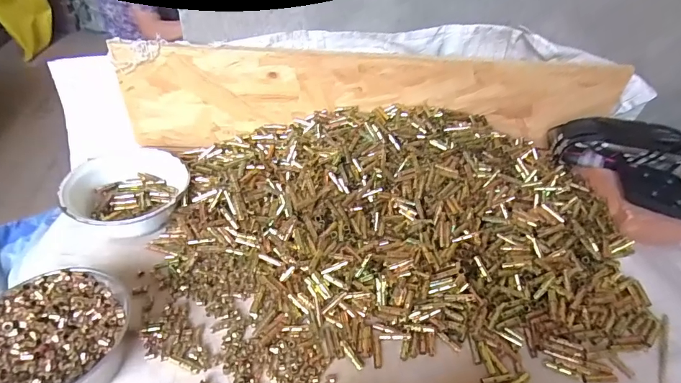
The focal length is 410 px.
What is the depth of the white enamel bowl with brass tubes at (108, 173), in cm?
63.8
